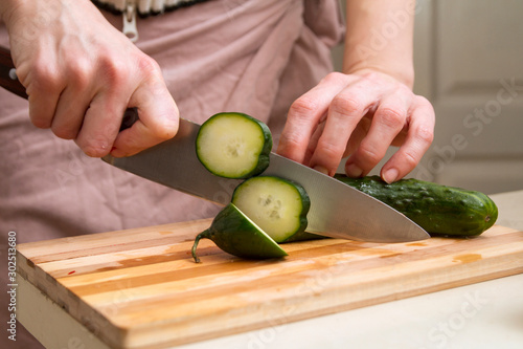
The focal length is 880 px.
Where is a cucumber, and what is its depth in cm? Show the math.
Pixel: (431, 203)
Edge pixels: (335, 176), (494, 222)
Size in pixels = √((494 − 335)² + (222 − 176)²) = 166 px
Physical size ≈ 9.8 cm
Distance = focal length × physical size / size in pixels = 880 × 9.8 / 166 = 52.0 cm
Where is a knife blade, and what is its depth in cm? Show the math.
Pixel: (322, 191)
Edge pixels: (106, 156), (426, 235)
Size in pixels = √((426 − 106)² + (235 − 156)²) = 330 px
Physical size ≈ 18.7 cm
Distance = focal length × physical size / size in pixels = 880 × 18.7 / 330 = 49.9 cm
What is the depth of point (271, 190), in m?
0.49
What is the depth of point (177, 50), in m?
0.61
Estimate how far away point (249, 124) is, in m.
0.49
